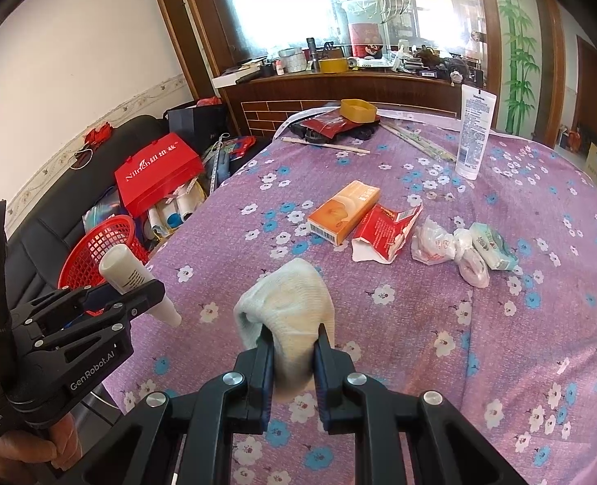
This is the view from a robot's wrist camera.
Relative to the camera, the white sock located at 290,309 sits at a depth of 0.108 meters.
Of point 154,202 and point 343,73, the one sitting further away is point 154,202.
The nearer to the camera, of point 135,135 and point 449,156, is point 449,156.
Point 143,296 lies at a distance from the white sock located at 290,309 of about 0.115 meters.
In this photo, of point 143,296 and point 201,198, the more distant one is point 201,198.
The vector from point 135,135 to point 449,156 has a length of 1.356 meters.
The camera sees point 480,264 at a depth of 0.204 meters.
